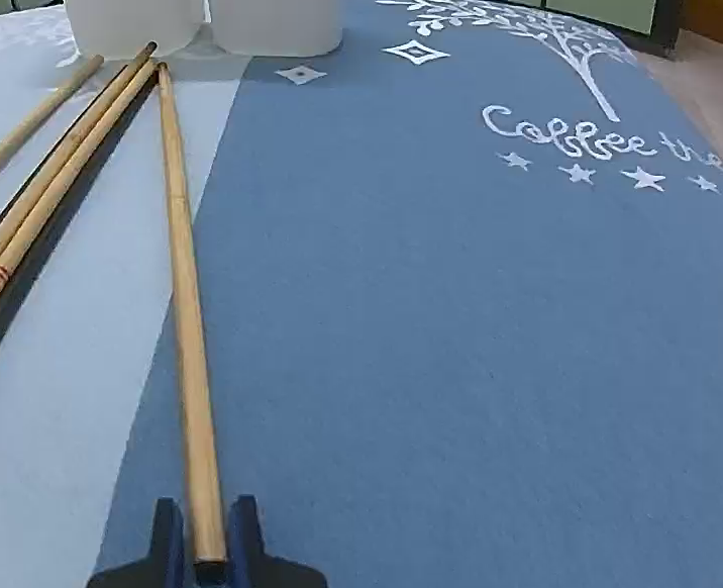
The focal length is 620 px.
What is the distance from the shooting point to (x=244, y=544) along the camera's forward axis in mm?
99

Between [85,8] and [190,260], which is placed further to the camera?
[85,8]

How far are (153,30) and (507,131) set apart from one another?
178 mm

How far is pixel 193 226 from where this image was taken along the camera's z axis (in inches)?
7.49

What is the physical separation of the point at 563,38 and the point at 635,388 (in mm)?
257

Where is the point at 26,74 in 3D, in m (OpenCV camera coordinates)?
(-0.171, -0.125, 0.283)

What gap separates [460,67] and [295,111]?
96 mm

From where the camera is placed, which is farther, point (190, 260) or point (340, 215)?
point (340, 215)

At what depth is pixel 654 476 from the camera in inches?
5.40

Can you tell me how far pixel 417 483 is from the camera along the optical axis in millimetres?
132

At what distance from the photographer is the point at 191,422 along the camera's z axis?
0.13 metres

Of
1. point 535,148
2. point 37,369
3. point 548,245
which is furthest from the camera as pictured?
point 535,148

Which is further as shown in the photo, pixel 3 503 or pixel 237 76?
pixel 237 76

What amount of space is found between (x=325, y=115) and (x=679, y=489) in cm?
18.6

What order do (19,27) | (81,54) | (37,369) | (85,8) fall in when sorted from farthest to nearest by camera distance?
(19,27) > (81,54) > (85,8) > (37,369)

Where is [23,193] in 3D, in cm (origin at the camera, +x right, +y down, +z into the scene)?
(-11.4, -3.8, 18.9)

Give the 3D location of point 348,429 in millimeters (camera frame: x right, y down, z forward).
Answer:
(-2, 31, 141)

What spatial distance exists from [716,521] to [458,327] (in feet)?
0.28

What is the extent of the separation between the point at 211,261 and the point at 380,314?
52mm

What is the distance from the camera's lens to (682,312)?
0.587 ft

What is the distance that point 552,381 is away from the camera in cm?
15.5

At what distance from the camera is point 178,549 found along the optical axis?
9.9cm

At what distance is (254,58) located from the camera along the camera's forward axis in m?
0.29
